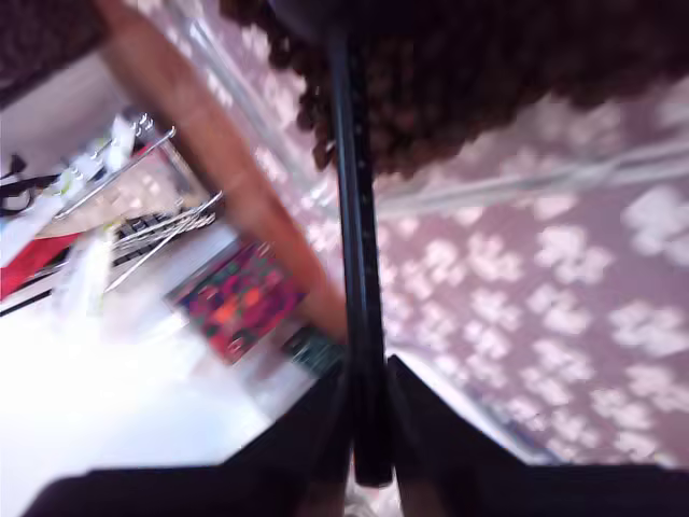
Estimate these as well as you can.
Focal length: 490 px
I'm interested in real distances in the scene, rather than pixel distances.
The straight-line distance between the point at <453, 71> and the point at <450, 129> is 1.8 centimeters.
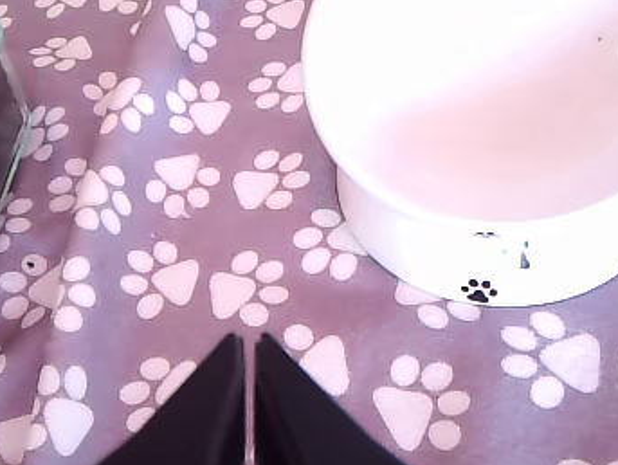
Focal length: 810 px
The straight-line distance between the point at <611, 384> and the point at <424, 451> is 6.4 centimeters.
